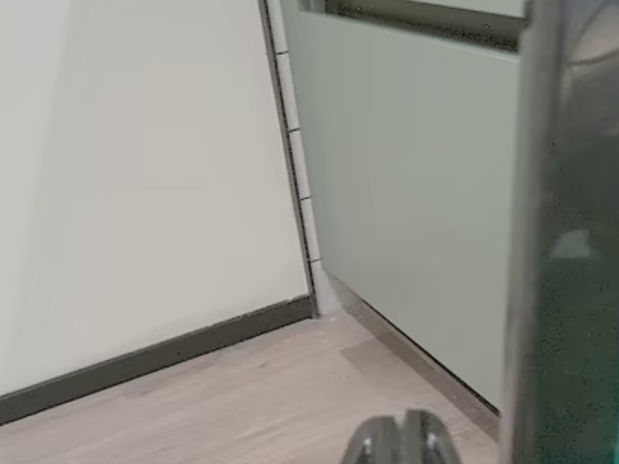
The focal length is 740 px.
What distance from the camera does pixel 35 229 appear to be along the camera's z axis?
1.051 m

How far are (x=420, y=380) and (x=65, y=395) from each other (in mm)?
546

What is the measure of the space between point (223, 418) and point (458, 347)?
375 millimetres

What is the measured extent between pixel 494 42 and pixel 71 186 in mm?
636

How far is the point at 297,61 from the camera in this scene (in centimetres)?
106.3

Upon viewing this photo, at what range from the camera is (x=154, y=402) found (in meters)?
1.103

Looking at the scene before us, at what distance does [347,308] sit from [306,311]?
71 millimetres

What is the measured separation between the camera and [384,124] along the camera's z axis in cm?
86.8

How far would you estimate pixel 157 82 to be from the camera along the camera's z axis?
3.398 ft

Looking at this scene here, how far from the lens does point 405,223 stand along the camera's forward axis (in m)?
0.889

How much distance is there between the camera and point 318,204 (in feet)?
3.810

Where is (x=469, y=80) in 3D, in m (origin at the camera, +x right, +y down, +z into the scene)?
(0.145, -0.135, 0.676)

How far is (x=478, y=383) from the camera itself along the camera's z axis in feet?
2.727

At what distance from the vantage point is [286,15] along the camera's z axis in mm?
1041

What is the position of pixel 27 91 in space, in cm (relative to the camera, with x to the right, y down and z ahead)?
(-34.8, -17.0, 98.0)

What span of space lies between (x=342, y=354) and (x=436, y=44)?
574mm

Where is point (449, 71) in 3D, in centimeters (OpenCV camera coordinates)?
(13.3, -14.9, 70.6)
